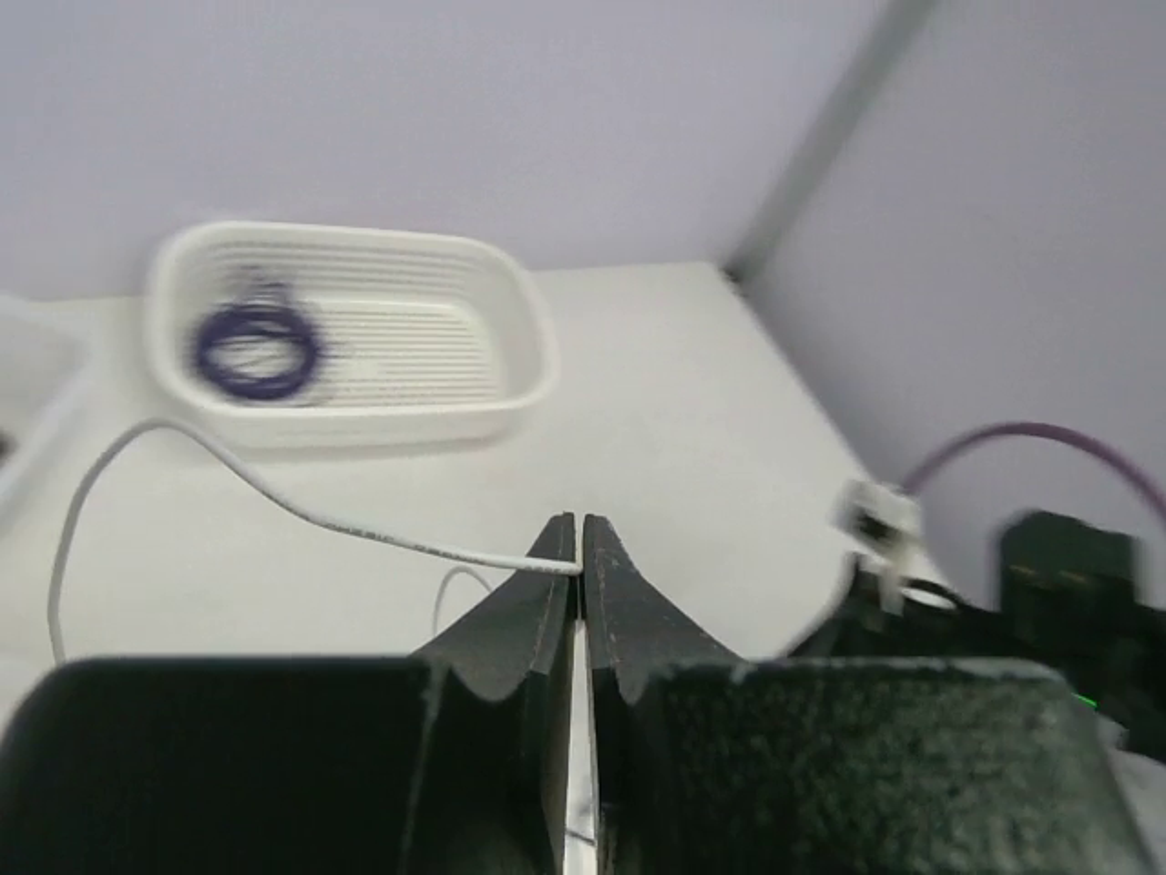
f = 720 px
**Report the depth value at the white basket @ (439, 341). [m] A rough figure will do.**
Looks like 0.80 meters.

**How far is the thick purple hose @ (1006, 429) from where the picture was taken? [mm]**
It's roughly 820 millimeters from the lens.

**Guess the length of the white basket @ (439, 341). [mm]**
I make the white basket @ (439, 341) about 362 millimeters.

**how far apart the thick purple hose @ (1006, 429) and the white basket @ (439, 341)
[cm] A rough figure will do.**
My estimate is 66 centimeters.

